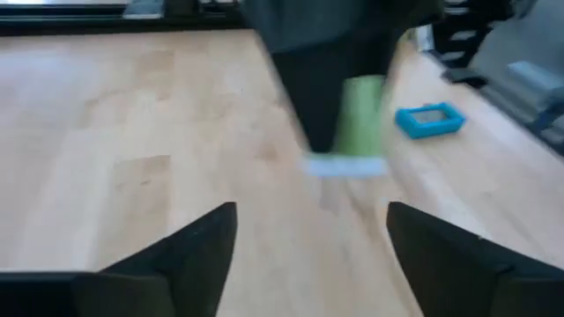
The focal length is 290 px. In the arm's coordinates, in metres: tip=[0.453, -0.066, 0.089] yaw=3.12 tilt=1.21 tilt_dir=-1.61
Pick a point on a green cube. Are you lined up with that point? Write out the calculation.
Green cube: at (361, 125)
Where the gripper would land if lowered straight down: (310, 211)
Offset right in the picture ≈ 0.014 m
Offset up in the picture ≈ 0.011 m
Picture right, in the arm's axes = (cos(yaw), sin(yaw)) = (cos(3.12), sin(3.12)) = (-1.000, 0.022)
Picture up, in the arm's axes = (-sin(yaw), cos(yaw)) = (-0.022, -1.000)
Move = offset right × picture right + offset up × picture up = 0.014 × (-1.000, 0.022) + 0.011 × (-0.022, -1.000) = (-0.014, -0.011) m
New position = tip + move = (0.453, -0.066) + (-0.014, -0.011) = (0.439, -0.077) m
Distance to move = √((-0.014)² + (-0.011)²) = 0.018 m
Lined up (within 0.02 m)? 0.018 < 0.02, so yes
